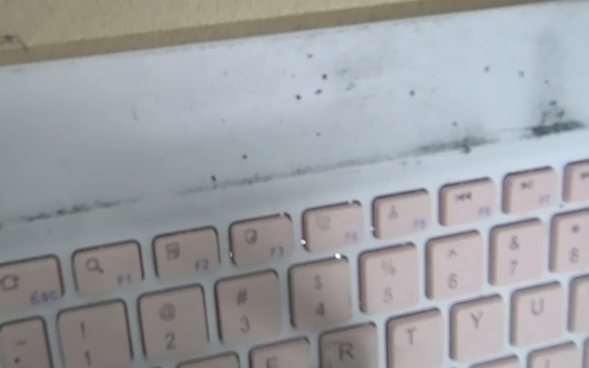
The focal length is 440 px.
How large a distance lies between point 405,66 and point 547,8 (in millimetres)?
34

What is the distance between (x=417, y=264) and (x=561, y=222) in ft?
0.118

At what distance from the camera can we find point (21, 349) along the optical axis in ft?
0.264

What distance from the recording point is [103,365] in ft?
0.286

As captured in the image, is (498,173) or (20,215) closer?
(20,215)

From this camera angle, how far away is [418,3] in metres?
0.096

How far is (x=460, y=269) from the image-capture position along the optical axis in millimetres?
111

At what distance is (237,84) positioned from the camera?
3.34 inches

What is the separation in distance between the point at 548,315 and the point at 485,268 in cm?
2.1

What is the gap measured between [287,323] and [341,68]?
5.1cm

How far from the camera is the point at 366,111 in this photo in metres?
0.095

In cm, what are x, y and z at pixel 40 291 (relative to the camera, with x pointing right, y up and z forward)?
(-4.9, -2.0, 7.9)

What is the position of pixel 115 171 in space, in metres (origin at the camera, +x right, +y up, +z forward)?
(-0.035, 0.002, 0.080)

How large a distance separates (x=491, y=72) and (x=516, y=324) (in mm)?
56

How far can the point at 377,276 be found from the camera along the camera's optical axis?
0.104 m

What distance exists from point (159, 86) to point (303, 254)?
0.044 m

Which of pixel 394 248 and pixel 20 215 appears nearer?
pixel 20 215

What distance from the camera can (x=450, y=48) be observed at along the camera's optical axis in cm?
9.9

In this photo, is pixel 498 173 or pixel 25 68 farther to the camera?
pixel 498 173

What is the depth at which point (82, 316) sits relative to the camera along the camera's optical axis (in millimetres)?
83

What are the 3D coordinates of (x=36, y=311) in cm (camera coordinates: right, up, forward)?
(-5.0, -2.3, 8.0)
